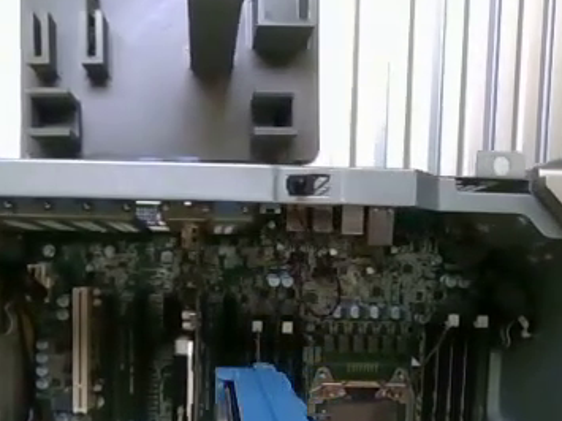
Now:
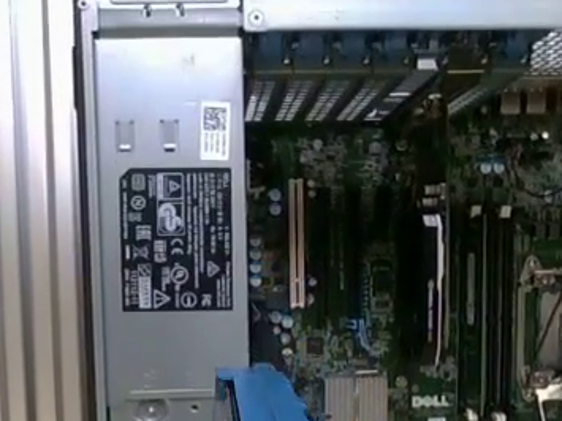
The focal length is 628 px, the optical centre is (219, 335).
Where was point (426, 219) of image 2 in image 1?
[179, 346]
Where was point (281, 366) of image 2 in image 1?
out of view
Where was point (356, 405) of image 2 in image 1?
out of view
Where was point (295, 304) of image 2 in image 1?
[77, 409]
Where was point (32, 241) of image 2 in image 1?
out of view
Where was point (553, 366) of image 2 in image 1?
out of view
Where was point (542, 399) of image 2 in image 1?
out of view
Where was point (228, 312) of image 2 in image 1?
out of view
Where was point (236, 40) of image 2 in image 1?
out of view
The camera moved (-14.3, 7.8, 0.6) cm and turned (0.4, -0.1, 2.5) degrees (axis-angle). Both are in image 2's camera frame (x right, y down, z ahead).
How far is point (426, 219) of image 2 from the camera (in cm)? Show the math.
Match in image 1: (179, 346)
Lens distortion: small
With the camera's turn undone = (179, 346) rotated by (-0.4, 0.1, -2.5) degrees = (181, 352)
Disparity in x = 181 − 426 = -245 px
Pixels from centre = 181 − 219 = -38 px
Depth = (focal length × move right − pixels from centre × move ahead) / disparity = (628 × (-14.3) − (-38) × 0.6) / (-245) = (-8980.4 − (-22.8)) / (-245) = -8957.6 / (-245) = 36.6 cm
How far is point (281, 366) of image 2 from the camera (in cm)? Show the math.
Match in image 1: out of view, so can't triangulate
Depth ≈ 42.9 cm
